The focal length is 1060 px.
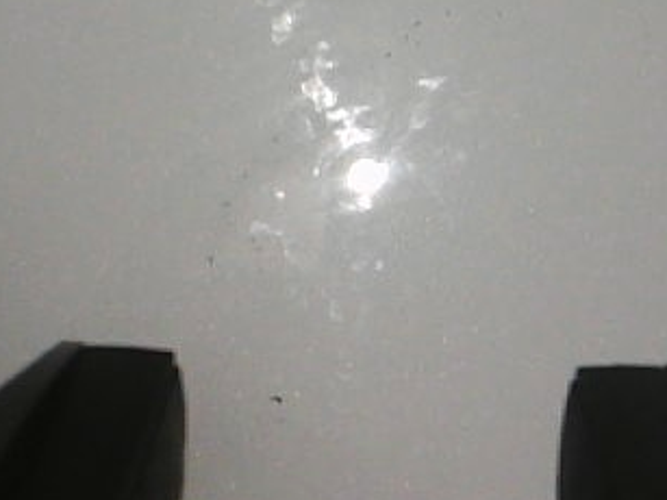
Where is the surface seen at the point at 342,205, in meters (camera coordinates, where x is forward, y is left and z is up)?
(0.351, -0.003, 0.015)

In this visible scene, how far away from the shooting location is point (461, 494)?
30.7 centimetres

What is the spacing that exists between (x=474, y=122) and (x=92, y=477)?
0.929 ft

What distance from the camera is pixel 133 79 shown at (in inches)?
14.93

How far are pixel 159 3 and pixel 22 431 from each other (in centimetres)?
31.7

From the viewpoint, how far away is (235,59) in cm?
38.0

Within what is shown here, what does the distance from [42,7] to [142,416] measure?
32.4cm

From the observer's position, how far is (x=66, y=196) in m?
0.36

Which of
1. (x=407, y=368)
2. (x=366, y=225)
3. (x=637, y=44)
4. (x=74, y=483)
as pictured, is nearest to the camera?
(x=74, y=483)

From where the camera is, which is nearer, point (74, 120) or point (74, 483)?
point (74, 483)

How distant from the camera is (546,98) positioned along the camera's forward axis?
36.4 centimetres

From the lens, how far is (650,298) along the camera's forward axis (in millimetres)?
329

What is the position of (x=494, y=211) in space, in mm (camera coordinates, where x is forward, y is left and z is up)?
(346, -53, 12)

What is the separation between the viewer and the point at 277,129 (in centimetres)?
36.6

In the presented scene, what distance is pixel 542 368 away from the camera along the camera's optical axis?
322mm

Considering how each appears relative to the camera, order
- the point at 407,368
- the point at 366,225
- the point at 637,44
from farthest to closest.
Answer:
the point at 637,44 > the point at 366,225 > the point at 407,368

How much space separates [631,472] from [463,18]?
0.31 metres

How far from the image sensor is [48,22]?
393 millimetres

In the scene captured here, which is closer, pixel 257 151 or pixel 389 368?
pixel 389 368

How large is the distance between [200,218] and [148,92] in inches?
2.18

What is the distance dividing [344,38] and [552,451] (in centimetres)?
16.4

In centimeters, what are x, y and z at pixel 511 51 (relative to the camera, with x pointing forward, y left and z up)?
(37.5, -6.4, 7.1)

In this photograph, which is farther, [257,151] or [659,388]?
[257,151]
